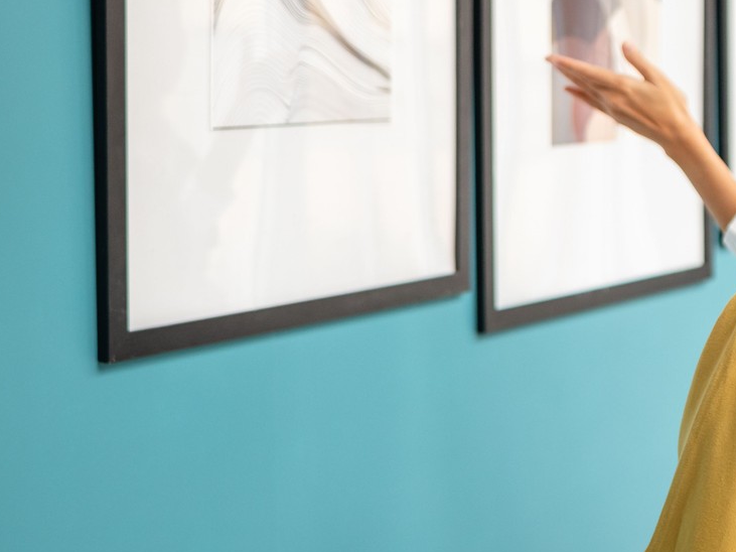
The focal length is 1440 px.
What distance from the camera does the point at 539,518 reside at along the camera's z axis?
245 centimetres

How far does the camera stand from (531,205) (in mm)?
2350

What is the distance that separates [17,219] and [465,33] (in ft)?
2.70

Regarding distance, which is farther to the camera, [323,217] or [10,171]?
[323,217]

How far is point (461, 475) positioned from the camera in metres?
2.28

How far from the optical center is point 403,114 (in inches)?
82.3

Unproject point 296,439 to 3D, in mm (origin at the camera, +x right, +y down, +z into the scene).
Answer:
(-95, 222, 1991)

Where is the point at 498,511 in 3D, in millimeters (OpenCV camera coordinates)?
(215, 383, 2360)

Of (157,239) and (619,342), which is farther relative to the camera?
(619,342)

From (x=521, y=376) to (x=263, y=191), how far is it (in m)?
0.68

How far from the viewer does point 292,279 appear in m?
1.94

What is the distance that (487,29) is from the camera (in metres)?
2.22

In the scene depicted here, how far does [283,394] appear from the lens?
1.97 m

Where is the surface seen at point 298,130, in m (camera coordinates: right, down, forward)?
(-0.09, -0.20, 1.93)

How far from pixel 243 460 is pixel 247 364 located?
127 millimetres

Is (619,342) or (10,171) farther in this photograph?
(619,342)

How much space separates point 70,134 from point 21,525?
0.44 metres

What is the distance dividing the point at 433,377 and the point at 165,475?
0.52 m

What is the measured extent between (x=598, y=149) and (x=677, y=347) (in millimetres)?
501

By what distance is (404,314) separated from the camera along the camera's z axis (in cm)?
215

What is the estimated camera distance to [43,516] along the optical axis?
1.70 metres

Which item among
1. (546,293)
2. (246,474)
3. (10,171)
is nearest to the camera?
(10,171)

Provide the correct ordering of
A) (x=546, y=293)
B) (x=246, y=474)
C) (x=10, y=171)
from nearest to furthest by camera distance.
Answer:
(x=10, y=171), (x=246, y=474), (x=546, y=293)
